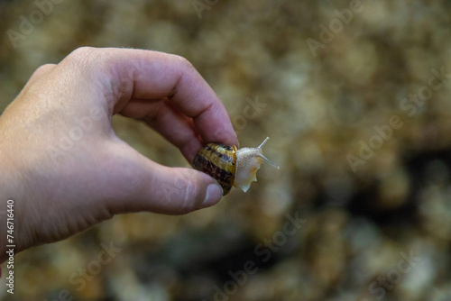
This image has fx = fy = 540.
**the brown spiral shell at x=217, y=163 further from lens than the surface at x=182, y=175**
yes

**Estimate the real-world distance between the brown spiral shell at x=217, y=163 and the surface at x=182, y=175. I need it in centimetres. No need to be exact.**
approximately 4 centimetres

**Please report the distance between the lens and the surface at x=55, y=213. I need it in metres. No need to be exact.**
approximately 0.22 metres

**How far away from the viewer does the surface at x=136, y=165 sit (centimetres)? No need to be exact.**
approximately 23 centimetres

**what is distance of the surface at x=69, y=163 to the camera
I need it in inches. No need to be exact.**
approximately 9 inches

